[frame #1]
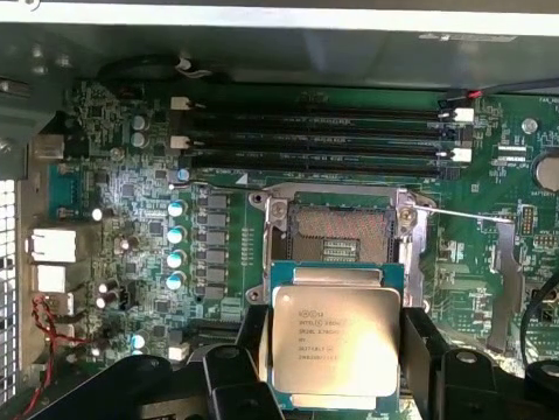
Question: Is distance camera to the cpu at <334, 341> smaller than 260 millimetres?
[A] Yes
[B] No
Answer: [A]

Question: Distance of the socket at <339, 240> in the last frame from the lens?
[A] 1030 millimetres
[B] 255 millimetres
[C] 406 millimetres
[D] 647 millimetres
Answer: [B]

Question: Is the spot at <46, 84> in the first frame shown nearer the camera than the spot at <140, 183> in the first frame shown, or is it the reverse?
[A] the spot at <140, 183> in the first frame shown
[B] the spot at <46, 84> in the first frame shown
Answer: [B]

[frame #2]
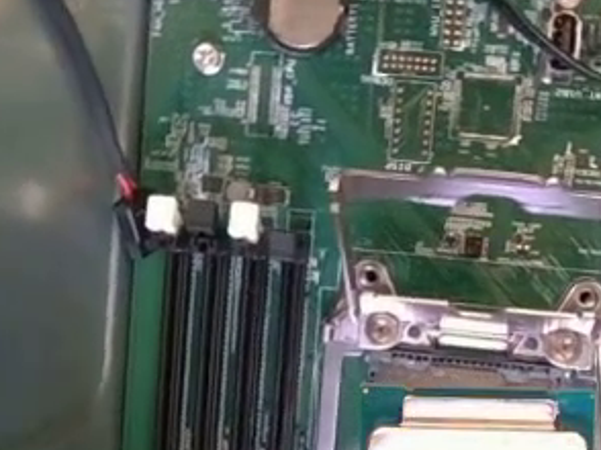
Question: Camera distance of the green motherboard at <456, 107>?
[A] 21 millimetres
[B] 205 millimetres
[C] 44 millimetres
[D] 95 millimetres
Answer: [B]

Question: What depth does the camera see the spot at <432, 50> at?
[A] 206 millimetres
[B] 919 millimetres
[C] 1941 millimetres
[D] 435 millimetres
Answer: [A]

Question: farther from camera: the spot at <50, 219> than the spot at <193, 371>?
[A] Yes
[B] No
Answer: [B]

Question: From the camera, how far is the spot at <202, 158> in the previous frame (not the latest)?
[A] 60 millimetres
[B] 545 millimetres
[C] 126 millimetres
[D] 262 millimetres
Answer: [D]

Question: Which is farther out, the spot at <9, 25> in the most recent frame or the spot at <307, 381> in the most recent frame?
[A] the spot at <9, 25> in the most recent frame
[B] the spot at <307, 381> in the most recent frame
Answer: [B]

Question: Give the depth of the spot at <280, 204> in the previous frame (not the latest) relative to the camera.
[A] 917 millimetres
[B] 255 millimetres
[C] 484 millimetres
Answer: [B]

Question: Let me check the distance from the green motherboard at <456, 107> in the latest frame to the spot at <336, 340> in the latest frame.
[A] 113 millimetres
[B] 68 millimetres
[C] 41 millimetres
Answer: [B]

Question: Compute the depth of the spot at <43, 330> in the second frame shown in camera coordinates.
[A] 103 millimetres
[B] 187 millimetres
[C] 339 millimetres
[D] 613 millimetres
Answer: [B]

